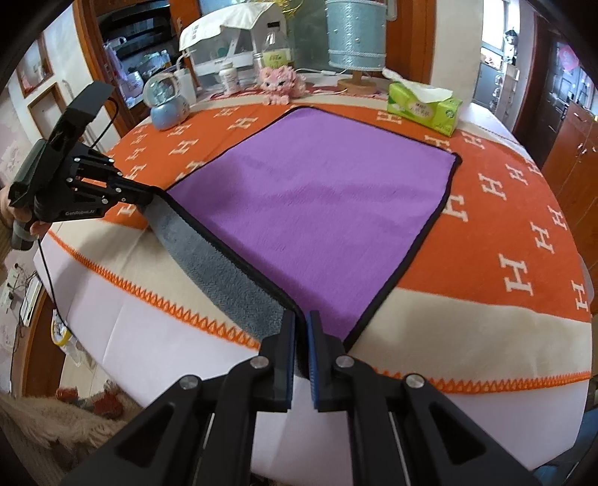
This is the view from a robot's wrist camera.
(1) please estimate depth for point (379, 140)
Solution: roughly 11.2 inches
(2) please estimate depth for the grey underside @ (224, 268)
Solution: roughly 6.4 inches
(3) please estimate depth for the pink cat toy @ (278, 84)
Solution: roughly 14.7 inches
(4) please estimate depth for the snow globe @ (168, 101)
Solution: roughly 14.9 inches
(5) please estimate depth for the green tissue box @ (424, 106)
Solution: roughly 11.3 inches
(6) please estimate depth for point (287, 287)
Solution: roughly 7.2 inches
